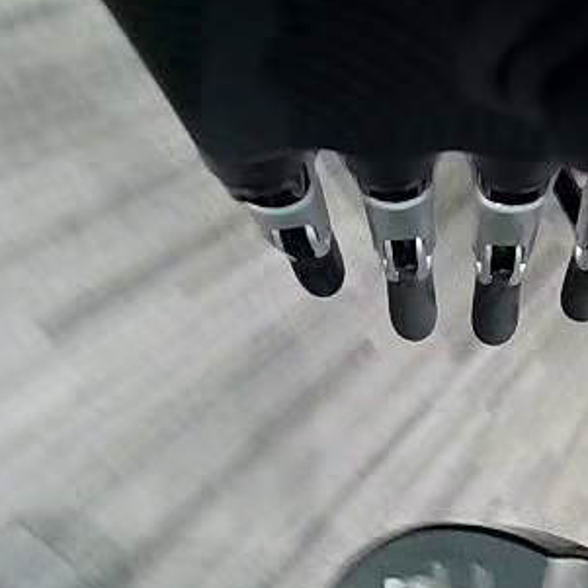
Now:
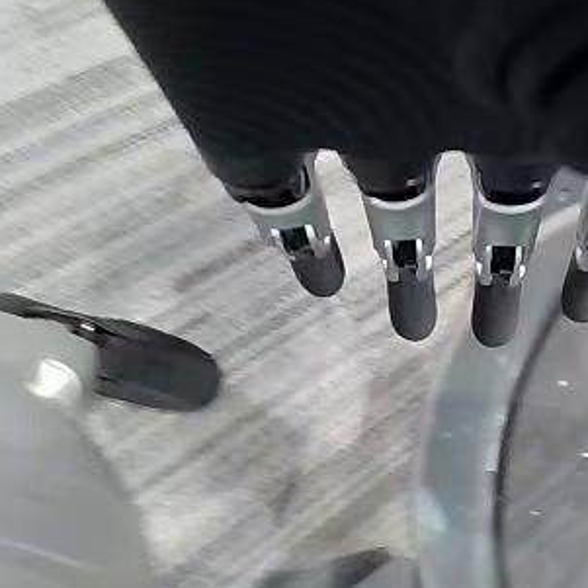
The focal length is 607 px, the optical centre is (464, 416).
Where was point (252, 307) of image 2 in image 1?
out of view
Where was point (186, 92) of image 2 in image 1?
on the gripper
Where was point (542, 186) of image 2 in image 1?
on the gripper
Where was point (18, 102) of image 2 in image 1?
out of view
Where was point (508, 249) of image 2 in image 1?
on the gripper
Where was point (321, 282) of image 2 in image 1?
on the gripper
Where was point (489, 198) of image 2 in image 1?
on the gripper
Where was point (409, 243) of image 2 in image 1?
on the gripper
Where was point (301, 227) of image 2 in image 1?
on the gripper
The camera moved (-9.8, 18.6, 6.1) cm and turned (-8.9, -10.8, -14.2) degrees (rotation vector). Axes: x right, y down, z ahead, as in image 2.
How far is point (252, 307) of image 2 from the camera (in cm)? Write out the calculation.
In image 1: out of view, so can't triangulate
Estimated depth: about 52.6 cm
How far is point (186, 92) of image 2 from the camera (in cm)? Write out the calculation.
In image 1: it moves with the camera, so can't triangulate
Estimated depth: about 7.7 cm
